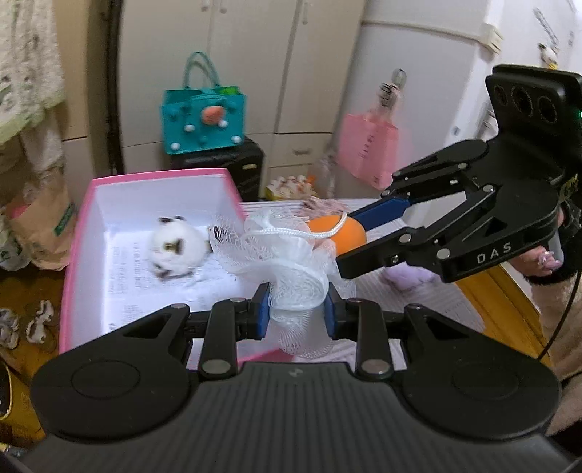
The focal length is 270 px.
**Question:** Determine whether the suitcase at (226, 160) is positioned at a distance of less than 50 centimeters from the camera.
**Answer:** No

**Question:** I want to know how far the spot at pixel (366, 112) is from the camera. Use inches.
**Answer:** About 45.0 inches from the camera.

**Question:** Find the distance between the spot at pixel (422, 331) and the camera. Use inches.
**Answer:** Close to 3.0 inches.

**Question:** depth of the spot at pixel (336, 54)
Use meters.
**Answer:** The depth is 1.098 meters.

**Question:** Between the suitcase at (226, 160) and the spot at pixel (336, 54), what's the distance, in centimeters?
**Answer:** I get 74.4 centimeters.

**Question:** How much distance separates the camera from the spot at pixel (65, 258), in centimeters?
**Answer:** Estimated at 79.8 centimeters.

